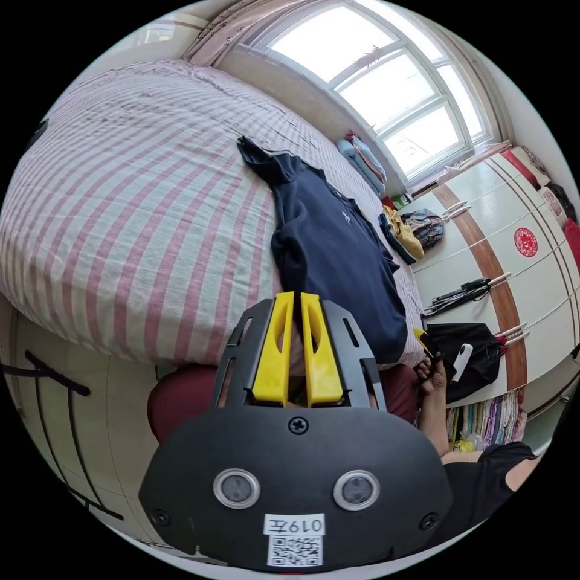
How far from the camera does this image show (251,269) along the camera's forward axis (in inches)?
7.83

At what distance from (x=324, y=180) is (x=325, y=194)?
87 millimetres

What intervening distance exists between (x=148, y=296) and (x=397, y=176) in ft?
7.930

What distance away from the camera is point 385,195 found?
5.833 feet

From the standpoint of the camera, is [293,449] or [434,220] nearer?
[293,449]

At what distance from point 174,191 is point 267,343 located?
21.5 cm

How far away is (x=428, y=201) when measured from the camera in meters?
1.411

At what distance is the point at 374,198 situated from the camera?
1.089 metres

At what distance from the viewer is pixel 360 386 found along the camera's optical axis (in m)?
0.062

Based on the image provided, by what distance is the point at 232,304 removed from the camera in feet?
0.562

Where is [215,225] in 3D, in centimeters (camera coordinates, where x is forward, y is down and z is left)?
(18.3, -8.4, 9.4)

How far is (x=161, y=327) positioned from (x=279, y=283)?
5.68 inches

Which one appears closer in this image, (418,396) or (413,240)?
(418,396)

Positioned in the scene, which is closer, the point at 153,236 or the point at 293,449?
the point at 293,449

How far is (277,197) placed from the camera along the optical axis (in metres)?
0.287

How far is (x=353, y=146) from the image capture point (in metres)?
1.040

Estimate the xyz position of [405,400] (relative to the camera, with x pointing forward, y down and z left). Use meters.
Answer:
(0.366, 0.297, -0.319)

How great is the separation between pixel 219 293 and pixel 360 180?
1315 millimetres

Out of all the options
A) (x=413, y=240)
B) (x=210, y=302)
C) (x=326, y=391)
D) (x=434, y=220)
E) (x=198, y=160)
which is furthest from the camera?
(x=434, y=220)

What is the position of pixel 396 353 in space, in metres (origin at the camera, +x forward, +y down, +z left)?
(0.373, 0.148, -0.261)

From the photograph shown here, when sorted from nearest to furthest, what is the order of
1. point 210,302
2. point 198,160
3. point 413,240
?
point 210,302 → point 198,160 → point 413,240

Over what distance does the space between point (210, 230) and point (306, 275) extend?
0.128 metres

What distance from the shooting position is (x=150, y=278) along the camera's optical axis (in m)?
0.117
